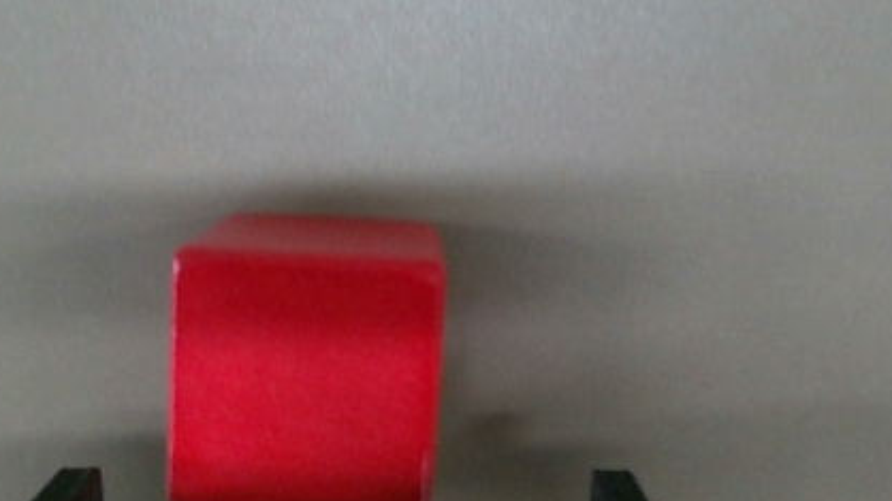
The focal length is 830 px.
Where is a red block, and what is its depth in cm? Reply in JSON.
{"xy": [306, 318], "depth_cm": 14.6}
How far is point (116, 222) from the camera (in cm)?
19.0
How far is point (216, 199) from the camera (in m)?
0.190
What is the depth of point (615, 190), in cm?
19.1
